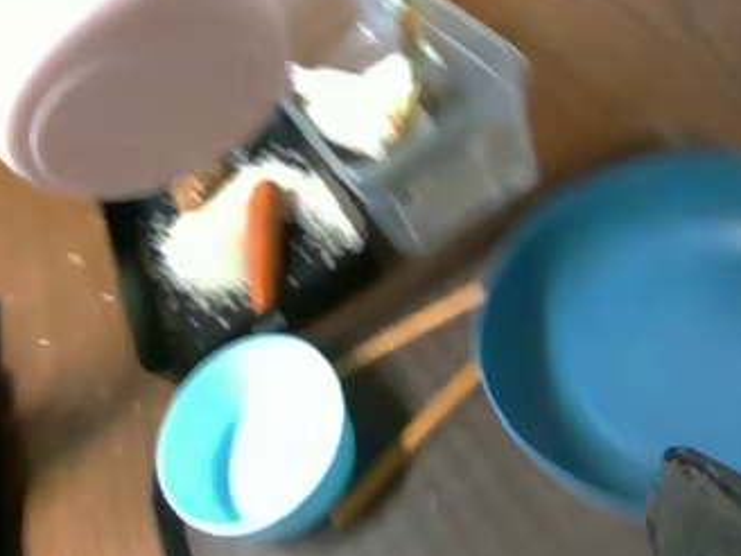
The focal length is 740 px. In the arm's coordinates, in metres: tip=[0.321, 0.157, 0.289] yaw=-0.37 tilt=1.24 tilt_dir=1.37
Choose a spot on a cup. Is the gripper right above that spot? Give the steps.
Cup: at (105, 1)
Going straight down, the gripper lands: below the picture
Offset right in the picture ≈ -0.010 m
Offset up in the picture ≈ 0.071 m
Picture right, in the arm's axes = (cos(yaw), sin(yaw)) = (cos(-0.37), sin(-0.37)) = (0.932, -0.362)
Picture up, in the arm's axes = (-sin(yaw), cos(yaw)) = (0.362, 0.932)
Move = offset right × picture right + offset up × picture up = -0.010 × (0.932, -0.362) + 0.071 × (0.362, 0.932) = (0.016, 0.070) m
Target = tip + move = (0.321, 0.157) + (0.016, 0.070) = (0.337, 0.227) m
Length of the move = √(0.016² + 0.070²) = 0.072 m
Lined up (within 0.02 m)? 0.072 ≥ 0.02, so no
